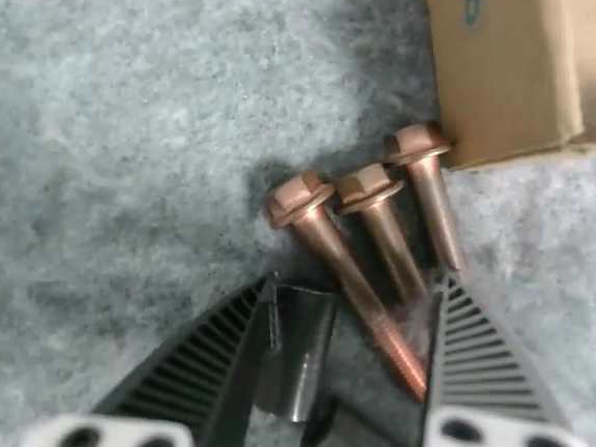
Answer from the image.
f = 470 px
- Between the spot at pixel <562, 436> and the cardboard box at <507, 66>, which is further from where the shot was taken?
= cardboard box at <507, 66>
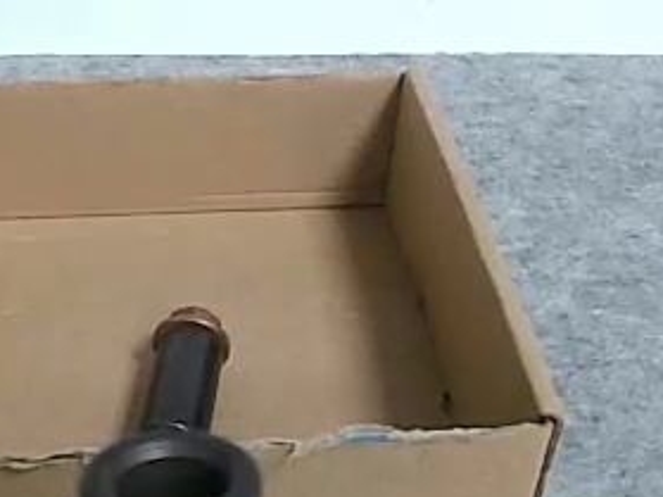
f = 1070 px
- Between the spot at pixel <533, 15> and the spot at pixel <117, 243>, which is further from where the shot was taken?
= spot at pixel <533, 15>
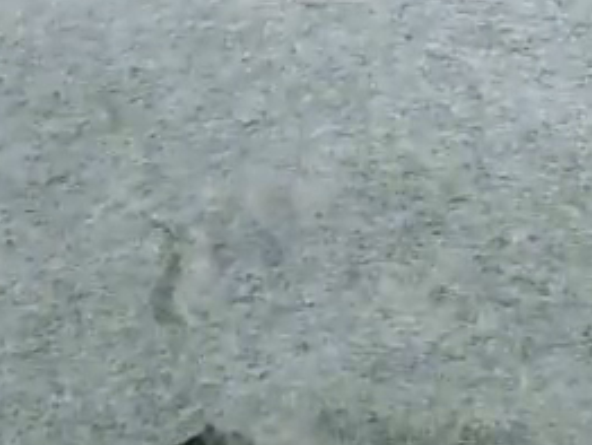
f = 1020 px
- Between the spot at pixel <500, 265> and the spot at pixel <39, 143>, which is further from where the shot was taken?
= spot at pixel <39, 143>
